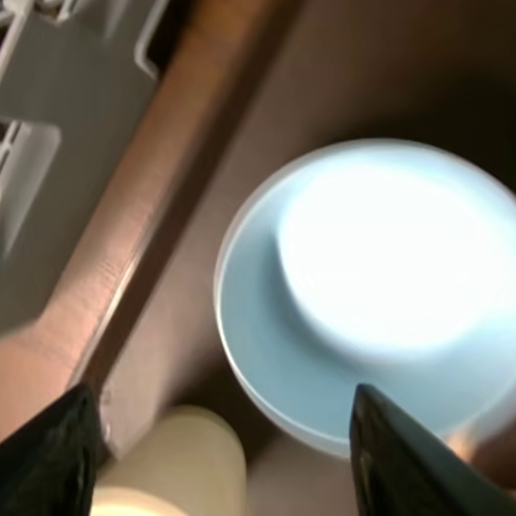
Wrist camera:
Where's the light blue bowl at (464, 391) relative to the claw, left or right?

To center on the light blue bowl, the arm must translate right.

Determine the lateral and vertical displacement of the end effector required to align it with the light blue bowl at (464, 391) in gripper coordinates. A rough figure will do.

To center the light blue bowl at (464, 391) on the tool axis, the gripper moves 97 millimetres to the right and 57 millimetres down.

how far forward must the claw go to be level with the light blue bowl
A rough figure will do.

The approach depth from the fingertips to the light blue bowl is about 76 millimetres.

